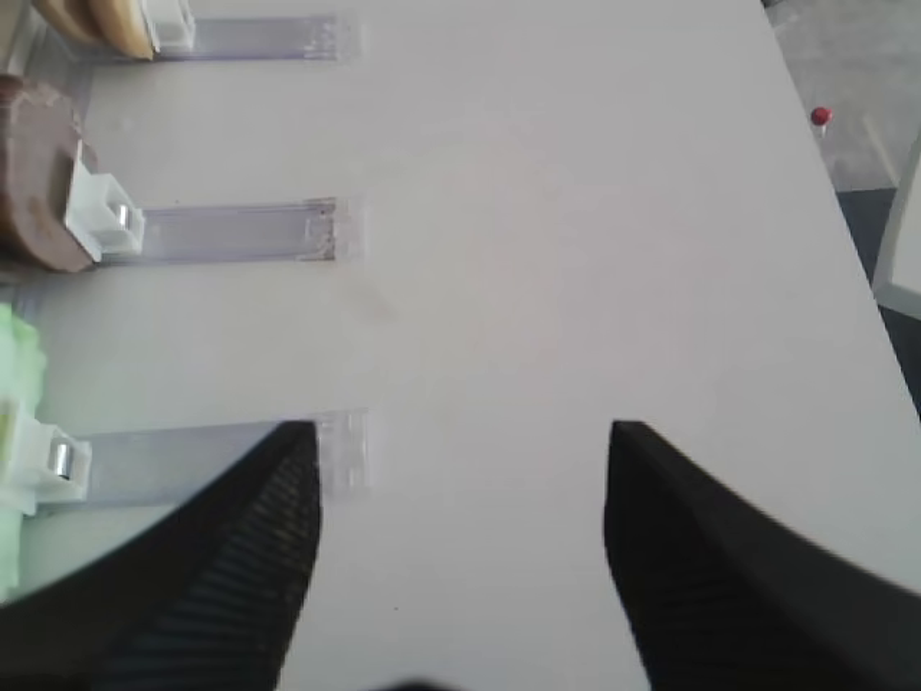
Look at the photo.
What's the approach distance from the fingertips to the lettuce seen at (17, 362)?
6.4in
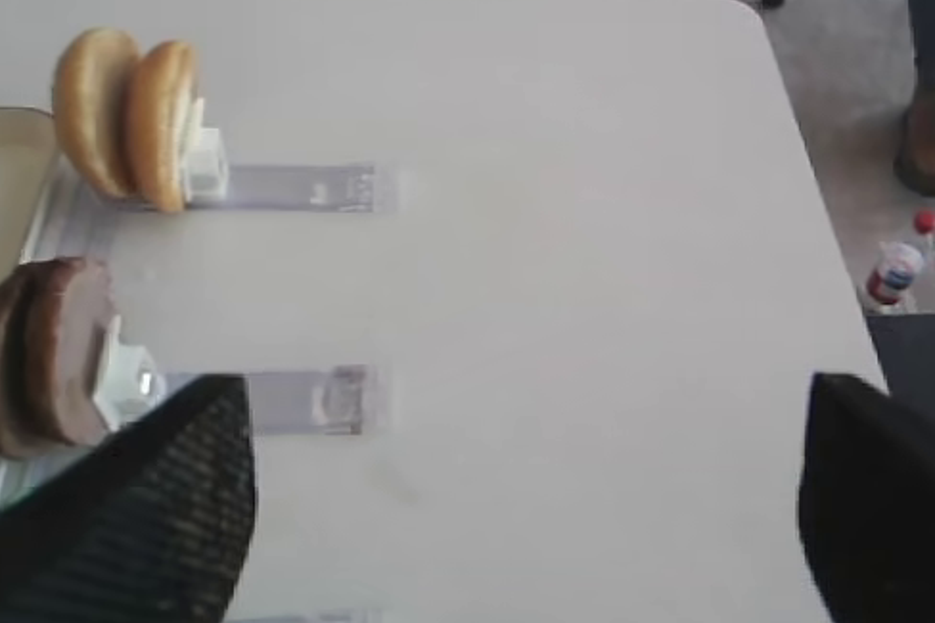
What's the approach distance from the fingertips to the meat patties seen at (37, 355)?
9.7in
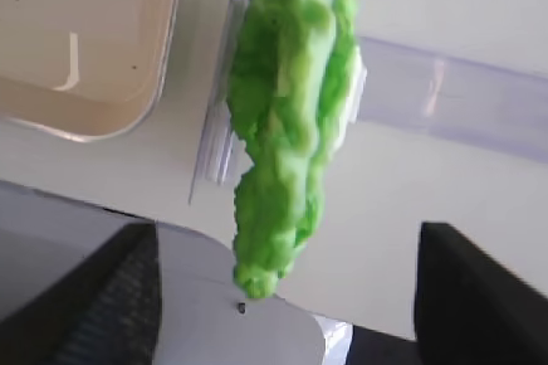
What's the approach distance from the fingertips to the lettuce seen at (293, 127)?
0.7in
